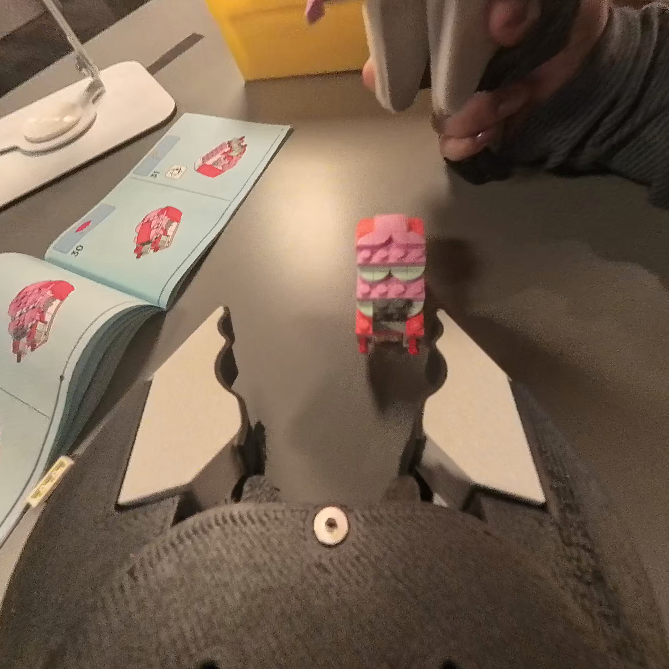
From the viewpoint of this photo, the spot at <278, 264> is 19.6 centimetres away.
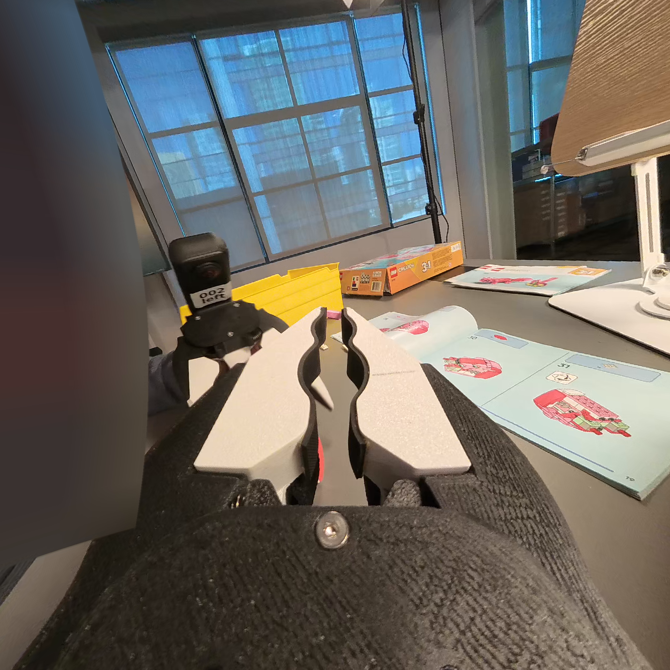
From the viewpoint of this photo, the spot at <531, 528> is 5.4 centimetres away.
